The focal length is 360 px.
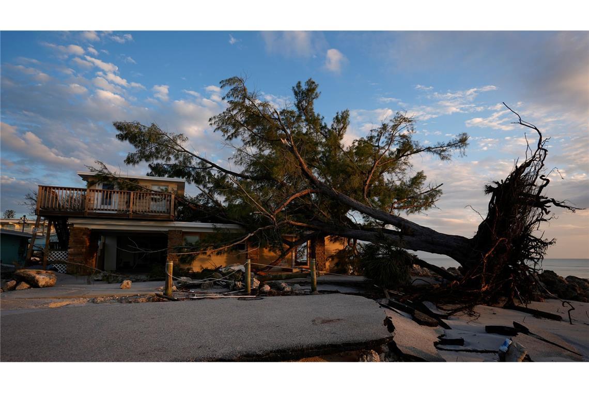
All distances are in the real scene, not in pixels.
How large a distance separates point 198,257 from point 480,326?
1213cm

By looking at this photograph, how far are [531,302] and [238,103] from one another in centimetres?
1281

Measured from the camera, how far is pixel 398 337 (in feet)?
17.7

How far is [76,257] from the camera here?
15031mm

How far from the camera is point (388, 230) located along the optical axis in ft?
44.2

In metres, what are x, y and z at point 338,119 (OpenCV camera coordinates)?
(2.34, -4.15, 19.09)

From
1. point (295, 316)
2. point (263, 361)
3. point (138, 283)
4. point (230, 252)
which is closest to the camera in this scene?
point (263, 361)

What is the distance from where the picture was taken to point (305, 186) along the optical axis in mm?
14312

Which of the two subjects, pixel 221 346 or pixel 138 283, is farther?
pixel 138 283

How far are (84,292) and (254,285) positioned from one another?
14.6 feet

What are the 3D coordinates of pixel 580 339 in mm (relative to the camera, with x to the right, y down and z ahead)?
(5246, 2626, 6516)

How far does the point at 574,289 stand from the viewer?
12102 millimetres

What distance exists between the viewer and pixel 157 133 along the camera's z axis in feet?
56.5

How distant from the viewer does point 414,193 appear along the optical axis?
18234 millimetres

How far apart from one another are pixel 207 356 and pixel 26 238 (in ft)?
80.4

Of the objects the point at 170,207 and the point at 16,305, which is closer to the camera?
the point at 16,305

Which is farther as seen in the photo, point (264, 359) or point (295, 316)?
point (295, 316)

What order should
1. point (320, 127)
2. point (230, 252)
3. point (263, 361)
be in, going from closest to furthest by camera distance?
point (263, 361), point (230, 252), point (320, 127)

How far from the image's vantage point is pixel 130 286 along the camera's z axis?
35.1 ft

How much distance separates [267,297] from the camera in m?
8.67

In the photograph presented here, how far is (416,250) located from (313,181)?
464 cm

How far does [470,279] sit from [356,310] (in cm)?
439

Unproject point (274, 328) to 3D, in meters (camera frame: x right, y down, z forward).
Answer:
(-0.30, 1.99, 5.37)
